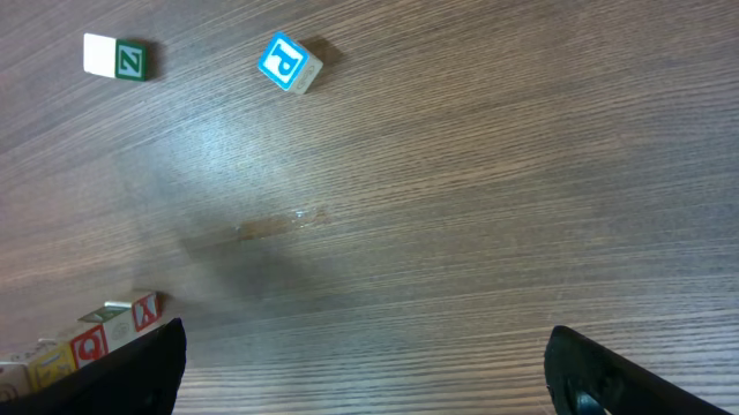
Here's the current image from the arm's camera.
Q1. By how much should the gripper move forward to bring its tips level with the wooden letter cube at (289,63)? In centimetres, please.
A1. 20.4 cm.

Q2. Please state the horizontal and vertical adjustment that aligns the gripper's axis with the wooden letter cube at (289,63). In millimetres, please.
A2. Left: 54 mm, up: 54 mm.

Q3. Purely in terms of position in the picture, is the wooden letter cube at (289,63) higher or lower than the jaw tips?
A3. Higher.

